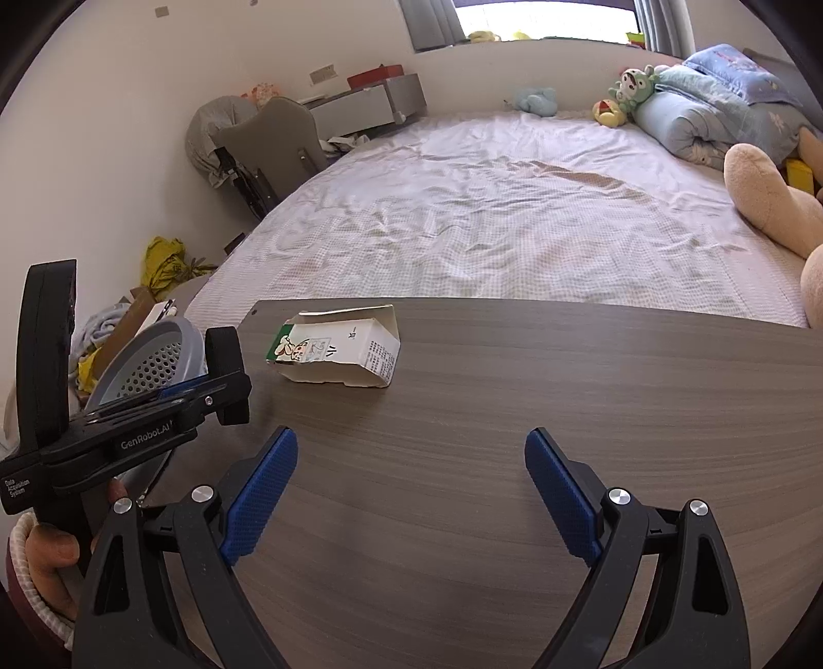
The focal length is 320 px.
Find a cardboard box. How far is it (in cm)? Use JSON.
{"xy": [353, 347], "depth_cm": 19.4}
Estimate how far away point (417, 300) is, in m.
0.248
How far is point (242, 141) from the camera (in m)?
0.996
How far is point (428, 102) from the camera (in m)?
1.281
